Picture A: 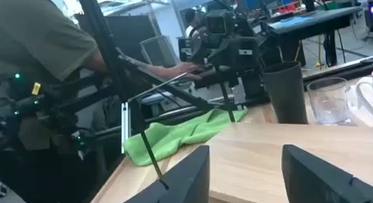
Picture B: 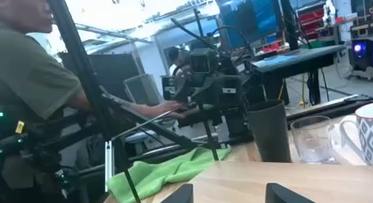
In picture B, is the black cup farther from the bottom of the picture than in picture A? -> No
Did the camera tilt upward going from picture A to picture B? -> Yes
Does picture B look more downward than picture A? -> No
